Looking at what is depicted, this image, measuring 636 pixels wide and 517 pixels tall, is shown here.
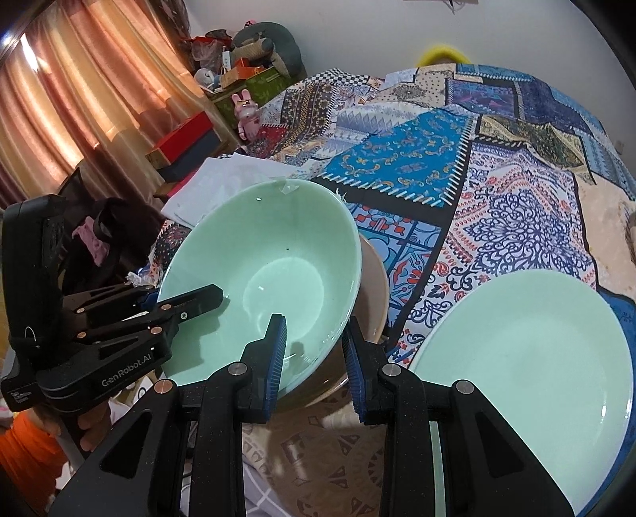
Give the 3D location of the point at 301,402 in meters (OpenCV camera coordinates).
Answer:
(-0.005, 0.069, 0.109)

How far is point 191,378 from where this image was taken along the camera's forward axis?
129 millimetres

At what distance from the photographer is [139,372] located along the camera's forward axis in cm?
8.8

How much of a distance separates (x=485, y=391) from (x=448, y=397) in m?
0.073

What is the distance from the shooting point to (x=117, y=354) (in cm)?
8.2

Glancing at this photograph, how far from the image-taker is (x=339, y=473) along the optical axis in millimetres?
109

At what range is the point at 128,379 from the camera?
8.2cm

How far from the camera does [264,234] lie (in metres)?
0.169

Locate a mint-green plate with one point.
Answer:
[528,358]

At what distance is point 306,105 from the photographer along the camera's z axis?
2.413ft

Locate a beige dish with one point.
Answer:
(374, 286)

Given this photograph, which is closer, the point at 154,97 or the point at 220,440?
the point at 220,440

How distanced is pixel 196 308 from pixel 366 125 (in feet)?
1.638

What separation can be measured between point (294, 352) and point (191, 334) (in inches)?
2.96

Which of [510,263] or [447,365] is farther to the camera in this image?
[510,263]

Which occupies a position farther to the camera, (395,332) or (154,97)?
(154,97)

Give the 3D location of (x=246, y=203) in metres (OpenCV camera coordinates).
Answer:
(-0.045, -0.042, 0.164)

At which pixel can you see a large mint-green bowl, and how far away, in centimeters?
(270, 278), 16.7 centimeters

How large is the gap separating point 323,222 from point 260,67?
1.590 meters

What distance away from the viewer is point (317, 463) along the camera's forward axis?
11.8 cm
